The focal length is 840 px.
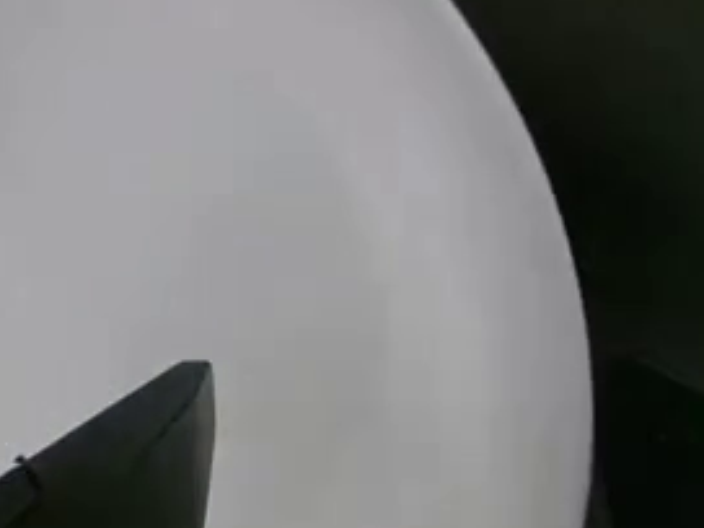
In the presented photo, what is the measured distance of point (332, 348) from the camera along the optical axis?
0.15 m

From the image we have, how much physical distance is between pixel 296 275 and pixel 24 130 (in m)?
0.06

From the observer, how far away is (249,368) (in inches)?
6.05

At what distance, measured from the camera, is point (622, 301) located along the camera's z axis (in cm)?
15.6

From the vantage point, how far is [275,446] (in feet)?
0.51

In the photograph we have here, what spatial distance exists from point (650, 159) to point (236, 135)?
0.240ft

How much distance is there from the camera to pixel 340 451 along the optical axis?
0.498 ft

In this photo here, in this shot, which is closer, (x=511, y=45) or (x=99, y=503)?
(x=99, y=503)

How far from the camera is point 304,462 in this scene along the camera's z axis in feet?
0.51

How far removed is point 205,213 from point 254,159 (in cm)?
1.4

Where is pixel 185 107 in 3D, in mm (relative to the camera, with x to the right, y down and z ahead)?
(-29, -27, 144)

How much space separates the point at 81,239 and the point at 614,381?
0.10 metres

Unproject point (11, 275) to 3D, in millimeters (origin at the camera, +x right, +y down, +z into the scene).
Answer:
(-64, 2, 155)

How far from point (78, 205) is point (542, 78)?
0.282 feet

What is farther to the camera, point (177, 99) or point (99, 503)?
point (177, 99)

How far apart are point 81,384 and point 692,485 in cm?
11.3

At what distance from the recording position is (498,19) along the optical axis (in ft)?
0.48

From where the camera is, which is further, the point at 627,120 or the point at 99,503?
the point at 627,120

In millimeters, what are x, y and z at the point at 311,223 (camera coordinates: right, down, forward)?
(-7, -7, 146)

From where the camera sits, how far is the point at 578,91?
0.486 feet

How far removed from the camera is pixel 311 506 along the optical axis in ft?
0.51
